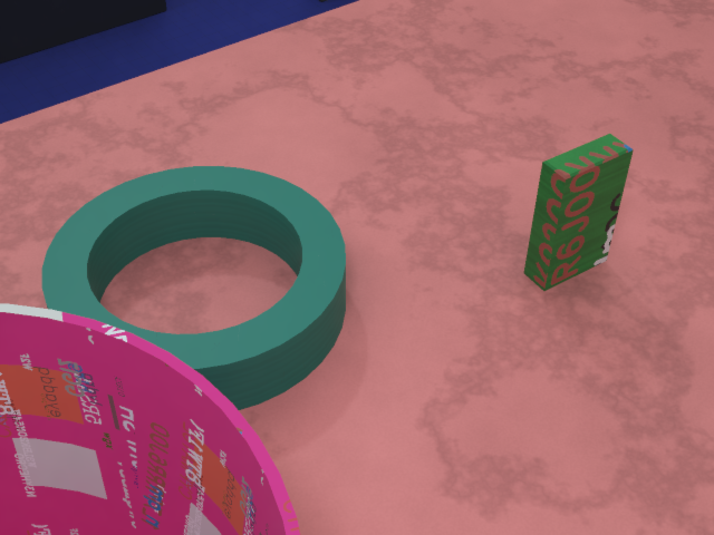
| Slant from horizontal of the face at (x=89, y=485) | 81 deg |
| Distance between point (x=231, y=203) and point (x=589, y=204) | 0.135 meters |
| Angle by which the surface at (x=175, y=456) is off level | 82 deg |
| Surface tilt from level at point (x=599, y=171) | 89 deg |
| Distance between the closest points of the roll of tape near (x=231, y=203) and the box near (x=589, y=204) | 0.069 meters |
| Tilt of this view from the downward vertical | 47 deg |
